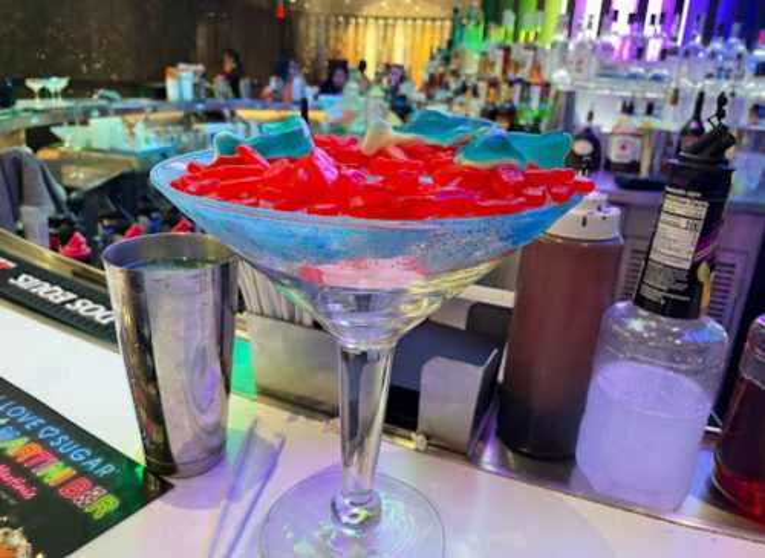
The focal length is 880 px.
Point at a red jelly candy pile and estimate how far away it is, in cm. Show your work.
Position in the image: (378, 184)
Opposite edges: (179, 178), (592, 187)
Apparent size = sqrt((592 - 179)^2 + (187 - 178)^2) = 413 px
True size: about 24.9 cm
Distance from the camera = focal length * true size / apparent size = 880 * 24.9 / 413 = 53.1 cm
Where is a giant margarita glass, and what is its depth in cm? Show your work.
Position in the image: (366, 320)
Opposite edges: (335, 555), (390, 133)
Apparent size = sqrt((390 - 335)^2 + (555 - 133)^2) = 426 px
True size: about 27.1 cm
Distance from the camera = focal length * true size / apparent size = 880 * 27.1 / 426 = 56.0 cm
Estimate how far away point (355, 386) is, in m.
0.616
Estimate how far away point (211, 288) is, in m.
0.629
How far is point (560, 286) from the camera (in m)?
0.657
